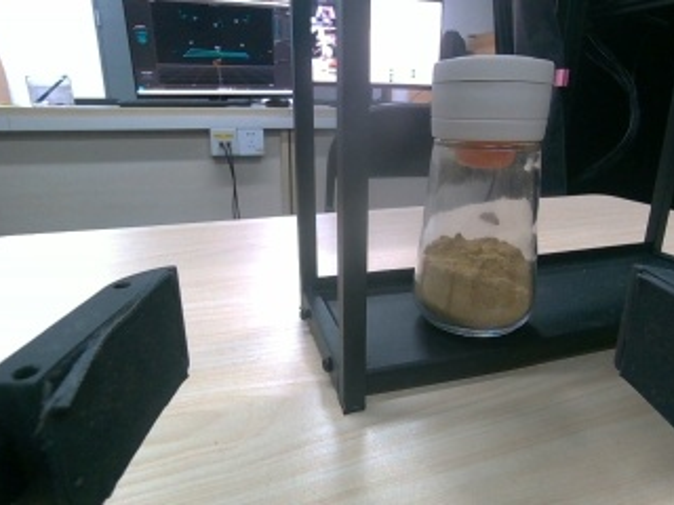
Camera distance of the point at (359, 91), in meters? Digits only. 0.185
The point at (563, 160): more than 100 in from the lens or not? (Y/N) N.
